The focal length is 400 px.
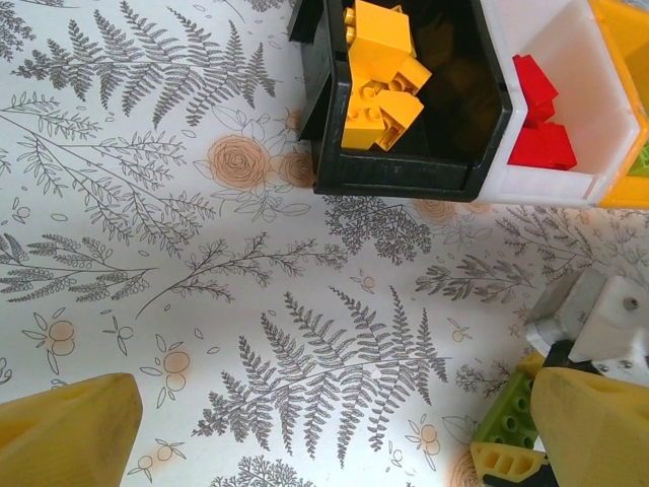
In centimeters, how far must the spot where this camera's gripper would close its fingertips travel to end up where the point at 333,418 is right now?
14.8

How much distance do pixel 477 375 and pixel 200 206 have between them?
0.213 metres

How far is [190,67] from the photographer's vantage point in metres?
0.271

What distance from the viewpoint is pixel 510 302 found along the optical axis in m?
0.297

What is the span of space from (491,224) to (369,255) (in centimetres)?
11.5

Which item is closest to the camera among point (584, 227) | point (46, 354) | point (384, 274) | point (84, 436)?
point (84, 436)

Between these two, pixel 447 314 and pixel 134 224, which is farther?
pixel 447 314

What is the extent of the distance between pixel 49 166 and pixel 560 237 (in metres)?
0.377

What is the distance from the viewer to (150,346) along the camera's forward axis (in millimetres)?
208

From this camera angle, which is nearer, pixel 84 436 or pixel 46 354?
pixel 84 436

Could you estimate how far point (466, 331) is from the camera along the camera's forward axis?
27.5 centimetres

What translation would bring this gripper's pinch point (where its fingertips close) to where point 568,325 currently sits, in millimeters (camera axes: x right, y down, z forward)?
(97, -1, 66)

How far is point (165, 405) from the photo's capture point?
20.1 centimetres

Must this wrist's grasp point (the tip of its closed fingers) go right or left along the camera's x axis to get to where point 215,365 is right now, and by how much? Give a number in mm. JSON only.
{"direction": "left", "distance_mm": 63}

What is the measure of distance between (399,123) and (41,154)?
220 mm

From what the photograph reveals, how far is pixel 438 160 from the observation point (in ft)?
0.847

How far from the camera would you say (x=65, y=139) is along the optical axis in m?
0.228

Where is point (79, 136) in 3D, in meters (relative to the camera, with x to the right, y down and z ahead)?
(-0.147, -0.063, 0.231)

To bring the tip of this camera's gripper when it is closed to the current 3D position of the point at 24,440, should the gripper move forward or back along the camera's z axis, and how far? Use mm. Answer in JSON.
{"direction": "back", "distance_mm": 31}

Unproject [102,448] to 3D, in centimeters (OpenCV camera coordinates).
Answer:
(-4.6, 4.2, 8.0)

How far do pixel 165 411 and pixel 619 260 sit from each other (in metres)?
0.385

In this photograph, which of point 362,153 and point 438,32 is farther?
point 438,32

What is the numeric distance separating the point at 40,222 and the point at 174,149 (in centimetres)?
8.5

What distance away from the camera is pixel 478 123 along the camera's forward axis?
10.44 inches

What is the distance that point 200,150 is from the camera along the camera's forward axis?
25.4 cm

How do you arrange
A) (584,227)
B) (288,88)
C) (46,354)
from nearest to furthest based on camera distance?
1. (46,354)
2. (288,88)
3. (584,227)

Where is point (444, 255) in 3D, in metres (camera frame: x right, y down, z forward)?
(0.086, 0.008, 0.290)
